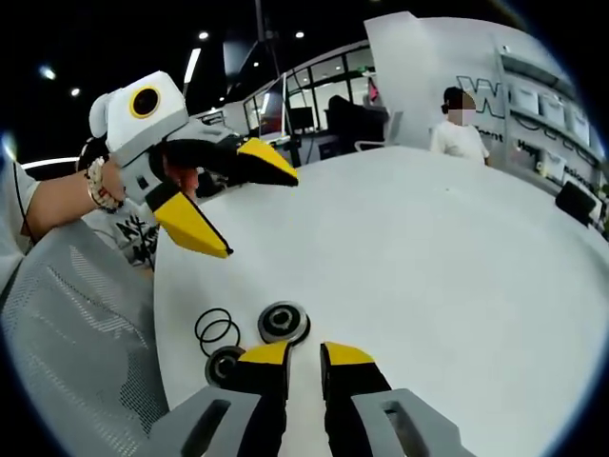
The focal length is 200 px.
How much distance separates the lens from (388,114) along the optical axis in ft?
5.965

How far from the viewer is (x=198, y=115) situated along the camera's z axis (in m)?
3.668

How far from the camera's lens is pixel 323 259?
24.3 centimetres

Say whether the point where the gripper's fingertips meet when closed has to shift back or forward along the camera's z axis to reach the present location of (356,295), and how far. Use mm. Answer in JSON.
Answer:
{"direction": "forward", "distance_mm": 64}

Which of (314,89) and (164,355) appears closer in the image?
(164,355)

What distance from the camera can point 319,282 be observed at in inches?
8.37

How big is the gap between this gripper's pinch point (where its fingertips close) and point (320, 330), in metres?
0.041

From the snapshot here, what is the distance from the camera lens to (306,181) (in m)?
0.518

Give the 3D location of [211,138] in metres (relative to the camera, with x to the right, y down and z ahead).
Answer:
(-0.074, -0.081, 0.129)

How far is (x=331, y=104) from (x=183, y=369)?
2.407 m

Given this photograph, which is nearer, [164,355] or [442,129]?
[164,355]

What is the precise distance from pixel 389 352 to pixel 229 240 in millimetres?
281

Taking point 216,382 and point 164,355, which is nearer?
point 216,382

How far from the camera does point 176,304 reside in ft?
0.673

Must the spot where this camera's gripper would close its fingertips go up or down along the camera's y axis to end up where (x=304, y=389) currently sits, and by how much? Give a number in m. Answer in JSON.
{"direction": "down", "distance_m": 0.046}

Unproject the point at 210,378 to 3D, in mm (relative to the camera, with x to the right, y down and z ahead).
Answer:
(-72, 101, 113)

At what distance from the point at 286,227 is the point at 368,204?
0.516 ft

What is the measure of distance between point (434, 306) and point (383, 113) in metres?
2.418

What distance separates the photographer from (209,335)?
0.166m

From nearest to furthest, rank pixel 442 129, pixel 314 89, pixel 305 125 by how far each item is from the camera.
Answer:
pixel 442 129 → pixel 305 125 → pixel 314 89

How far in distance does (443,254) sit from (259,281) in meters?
0.231

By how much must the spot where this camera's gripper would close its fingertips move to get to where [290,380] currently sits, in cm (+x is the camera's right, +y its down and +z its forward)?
(-1.6, 4.2, 0.2)

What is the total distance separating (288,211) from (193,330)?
10.34 inches

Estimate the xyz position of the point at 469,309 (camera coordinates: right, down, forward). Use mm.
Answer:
(160, 66, 143)

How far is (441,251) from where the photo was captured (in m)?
0.220

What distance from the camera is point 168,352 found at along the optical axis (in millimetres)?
147

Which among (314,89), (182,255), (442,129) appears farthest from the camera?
(314,89)
